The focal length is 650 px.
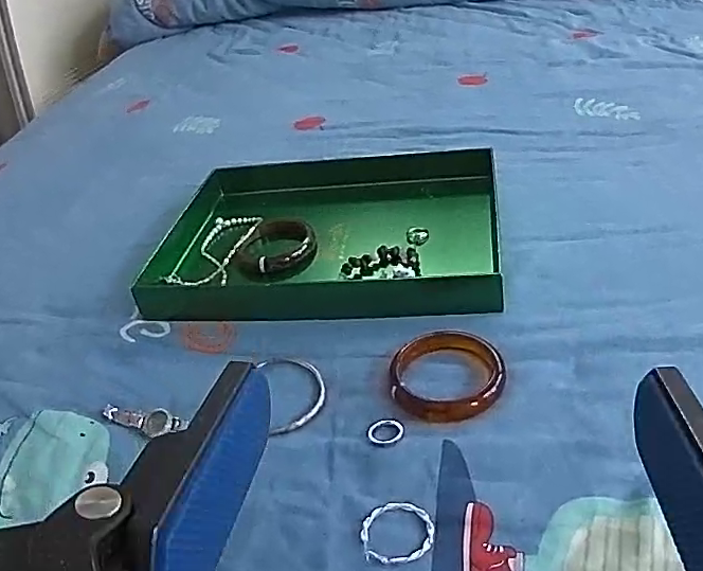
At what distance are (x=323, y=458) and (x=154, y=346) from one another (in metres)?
0.186

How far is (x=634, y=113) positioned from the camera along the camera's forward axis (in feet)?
2.425

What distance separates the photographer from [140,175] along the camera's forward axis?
79.7 centimetres

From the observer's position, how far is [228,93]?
3.308ft

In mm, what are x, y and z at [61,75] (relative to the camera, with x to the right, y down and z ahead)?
(-845, -561, 1666)

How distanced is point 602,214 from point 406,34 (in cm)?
73.7

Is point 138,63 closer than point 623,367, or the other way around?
point 623,367

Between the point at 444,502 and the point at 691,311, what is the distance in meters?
0.235

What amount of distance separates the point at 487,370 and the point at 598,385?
7.4 cm

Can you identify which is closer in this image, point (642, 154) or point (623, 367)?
point (623, 367)

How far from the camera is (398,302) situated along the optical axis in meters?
0.479

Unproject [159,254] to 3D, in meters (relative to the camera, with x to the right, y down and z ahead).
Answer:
(-0.172, -0.024, 0.565)

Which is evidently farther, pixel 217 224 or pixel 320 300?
pixel 217 224

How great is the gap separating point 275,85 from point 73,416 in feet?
2.301

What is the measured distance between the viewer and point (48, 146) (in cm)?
97.3

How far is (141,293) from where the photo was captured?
1.705 ft

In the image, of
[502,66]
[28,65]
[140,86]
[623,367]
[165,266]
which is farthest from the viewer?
[28,65]

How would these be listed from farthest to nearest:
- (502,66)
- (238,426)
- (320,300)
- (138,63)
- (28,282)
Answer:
(138,63) → (502,66) → (28,282) → (320,300) → (238,426)

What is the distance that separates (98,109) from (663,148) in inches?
36.68

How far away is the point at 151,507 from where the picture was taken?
83 mm

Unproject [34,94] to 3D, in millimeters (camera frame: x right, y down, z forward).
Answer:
(-874, -477, 1565)

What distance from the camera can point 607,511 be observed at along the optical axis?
322mm

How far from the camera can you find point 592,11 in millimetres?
1176
